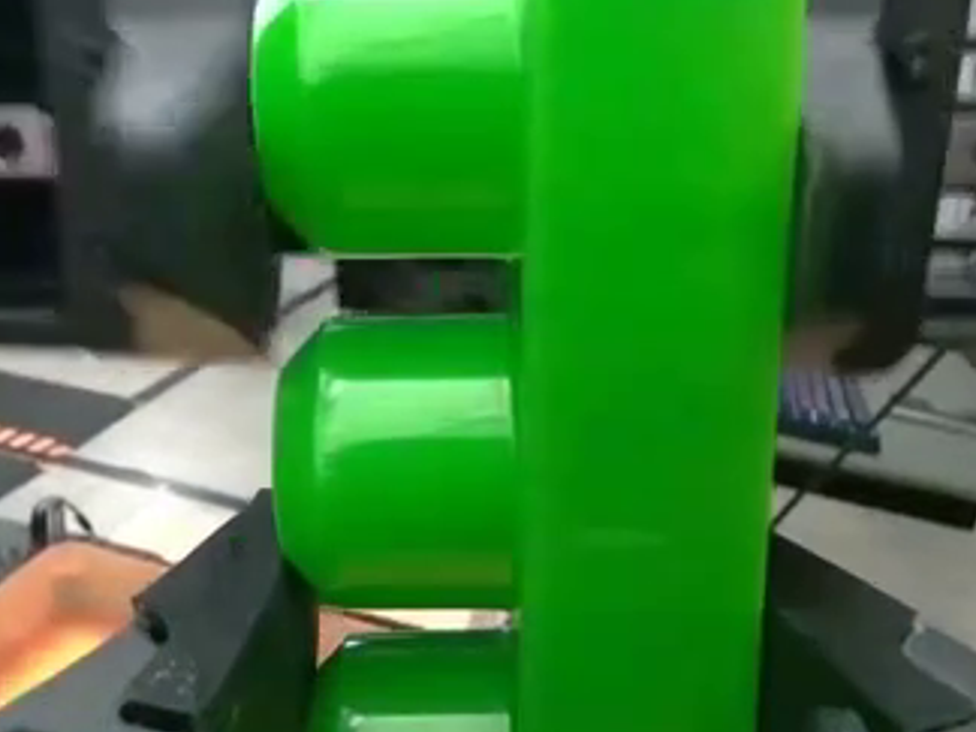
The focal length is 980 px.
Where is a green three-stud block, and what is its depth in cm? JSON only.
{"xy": [576, 28], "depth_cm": 6.6}
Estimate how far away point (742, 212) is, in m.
0.07
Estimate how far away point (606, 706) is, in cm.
7.7
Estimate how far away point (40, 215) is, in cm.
15.3
